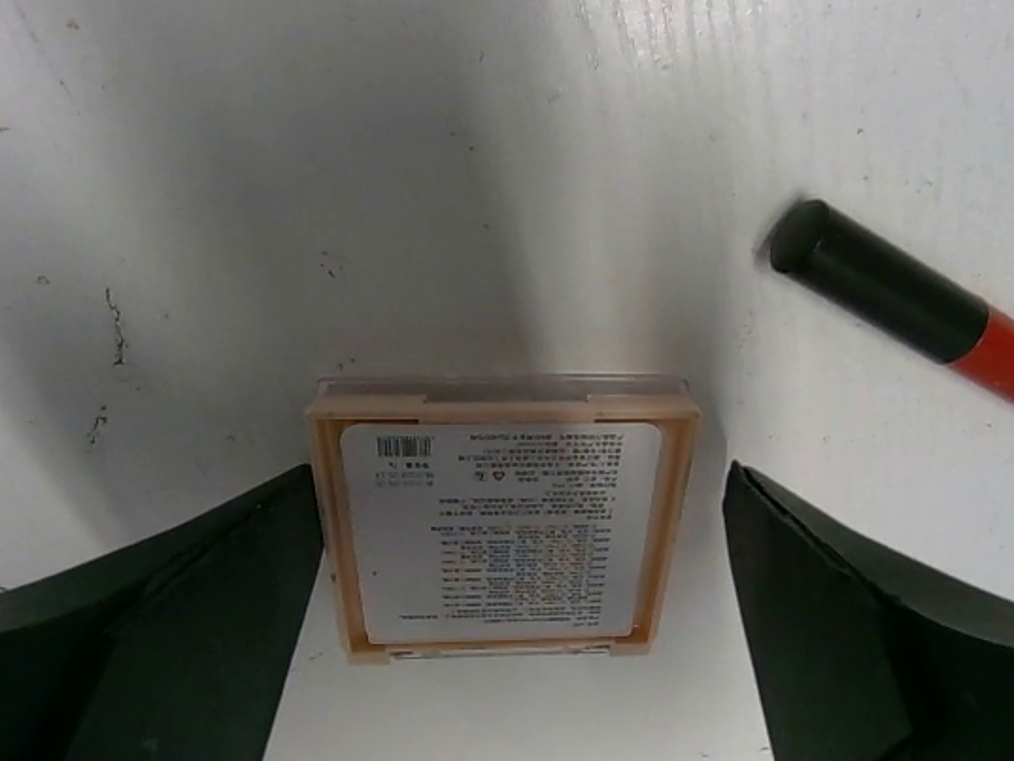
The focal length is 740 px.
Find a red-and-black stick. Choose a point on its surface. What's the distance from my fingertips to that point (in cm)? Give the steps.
Where the fingertips would meet: pixel (524, 480), depth: about 14.9 cm
Red-and-black stick: pixel (829, 253), depth: about 12.0 cm
Forward = object depth - fingertip depth = 12.0 - 14.9 = -2.9 cm
Right of the fingertips: about 5.1 cm
Down from the fingertips: about -4.0 cm
Straight-line distance = sqrt(forward^2 + right^2 + down^2) = sqrt((-2.9)^2 + 5.1^2 + (-4.0)^2) = 7.1 cm
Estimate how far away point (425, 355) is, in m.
0.13
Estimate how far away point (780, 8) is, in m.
0.11
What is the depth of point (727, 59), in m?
0.11
